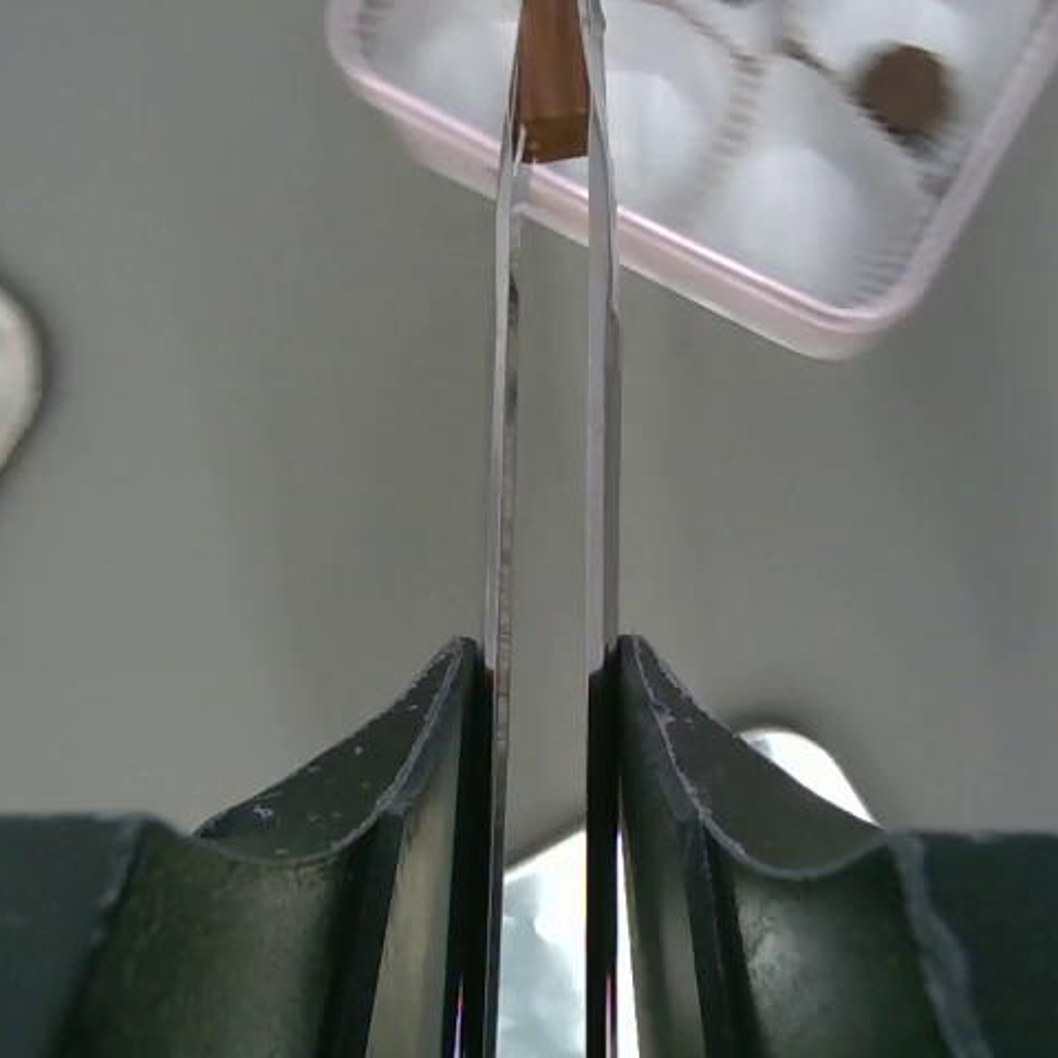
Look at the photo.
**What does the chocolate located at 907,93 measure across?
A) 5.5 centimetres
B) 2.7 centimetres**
B

